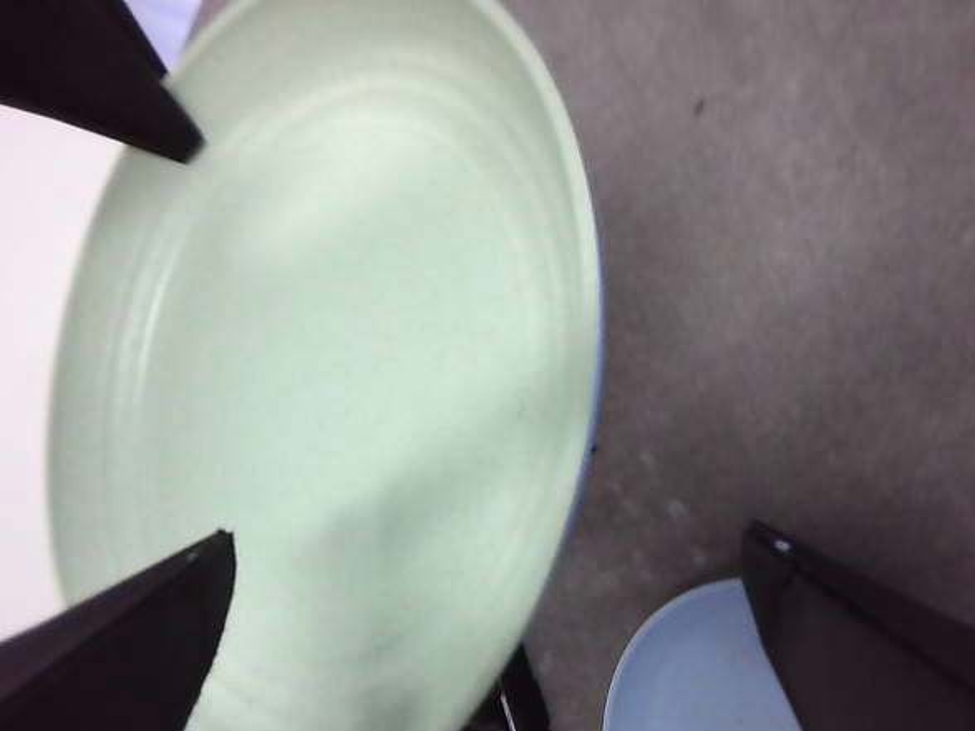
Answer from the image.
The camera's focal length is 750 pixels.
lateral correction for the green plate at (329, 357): left
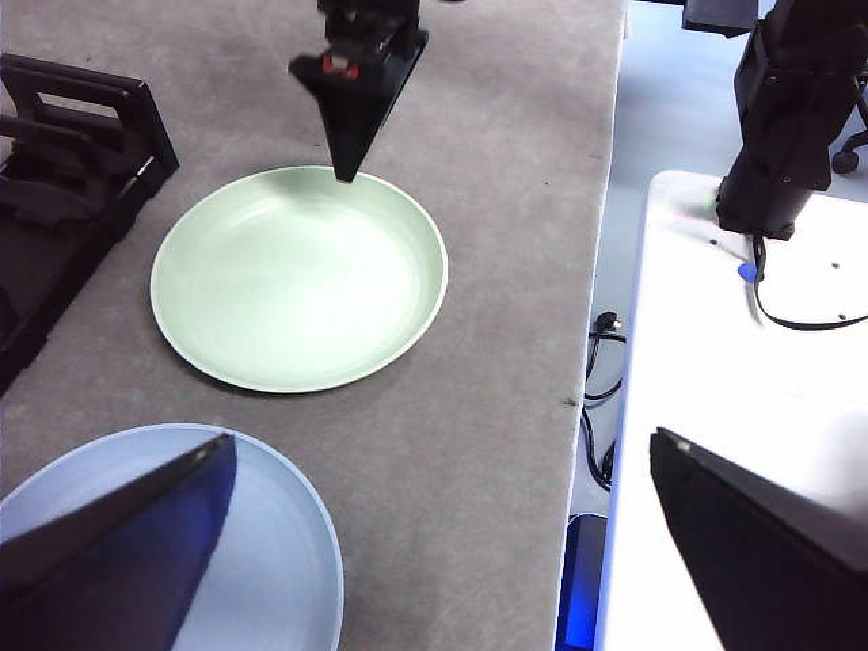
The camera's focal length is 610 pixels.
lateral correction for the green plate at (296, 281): left
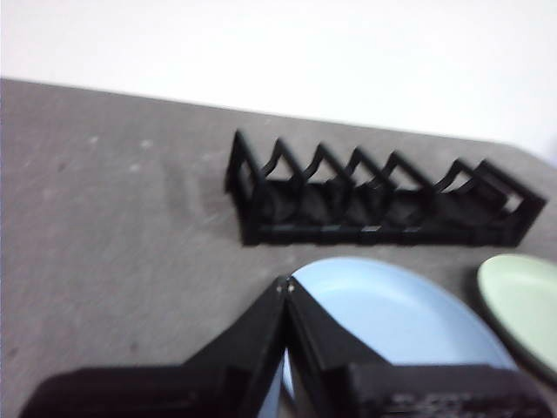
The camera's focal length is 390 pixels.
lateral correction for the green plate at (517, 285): right
